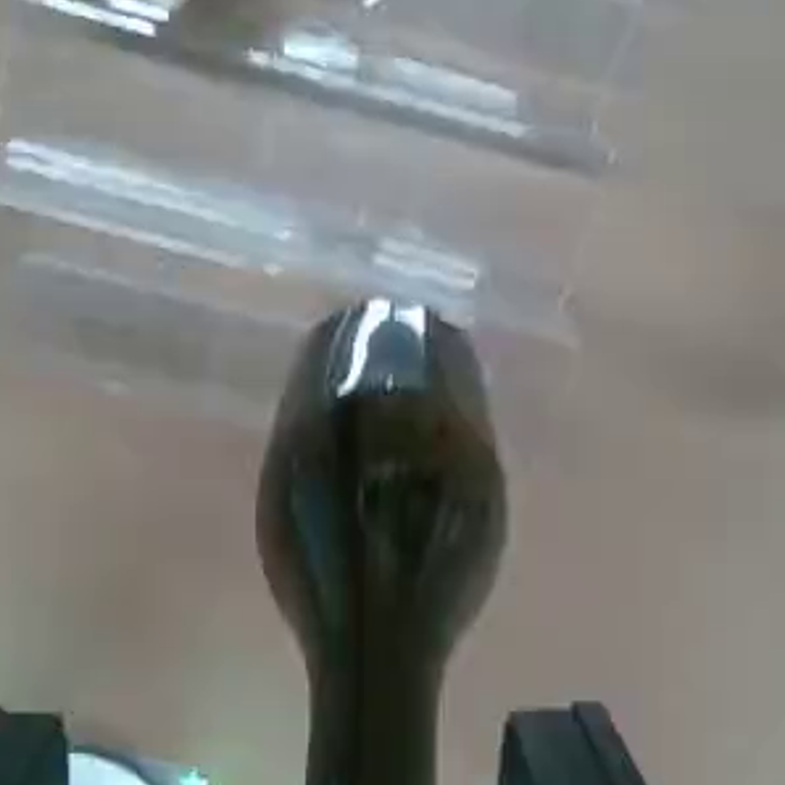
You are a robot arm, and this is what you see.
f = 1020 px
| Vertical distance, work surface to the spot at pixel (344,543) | 325mm |
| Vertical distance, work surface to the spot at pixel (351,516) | 316mm |
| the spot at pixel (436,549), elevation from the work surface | 322mm |
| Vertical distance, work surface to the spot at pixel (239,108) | 0mm |
